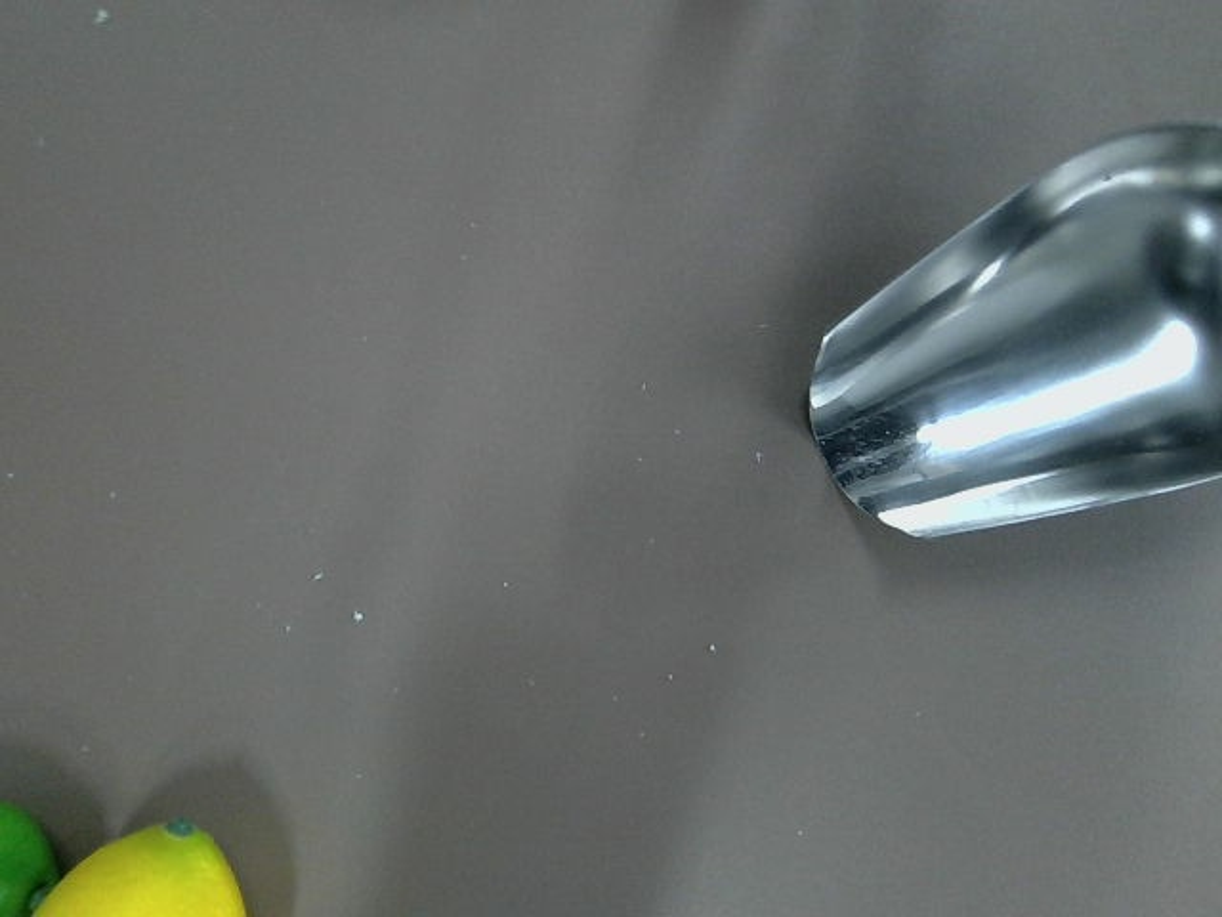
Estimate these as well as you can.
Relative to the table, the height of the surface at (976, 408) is 1.5 centimetres.
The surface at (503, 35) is 0.0 centimetres above the table.
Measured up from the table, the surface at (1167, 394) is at 2.1 centimetres.
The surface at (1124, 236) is 2.4 centimetres above the table.
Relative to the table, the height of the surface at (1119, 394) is 2.0 centimetres.
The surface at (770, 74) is 0.0 centimetres above the table.
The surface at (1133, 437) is 2.0 centimetres above the table.
